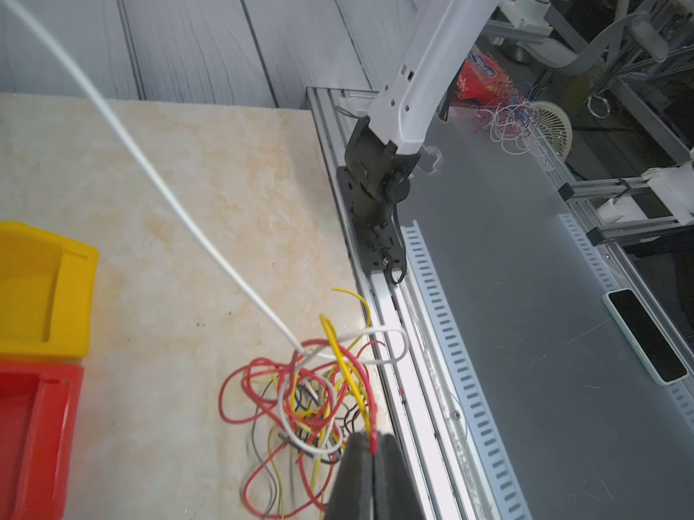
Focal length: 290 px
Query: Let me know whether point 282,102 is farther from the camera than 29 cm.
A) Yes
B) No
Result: A
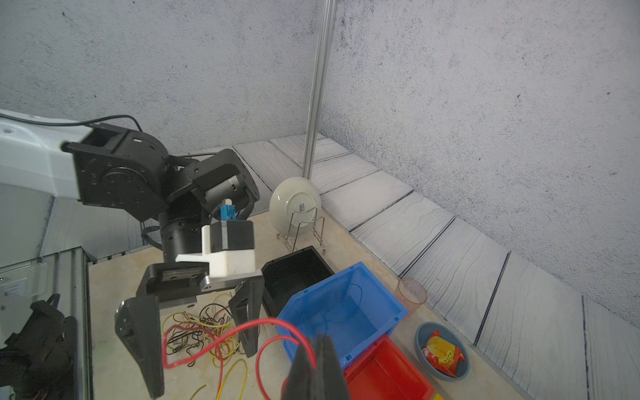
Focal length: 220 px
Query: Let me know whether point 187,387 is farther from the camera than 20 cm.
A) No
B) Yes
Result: B
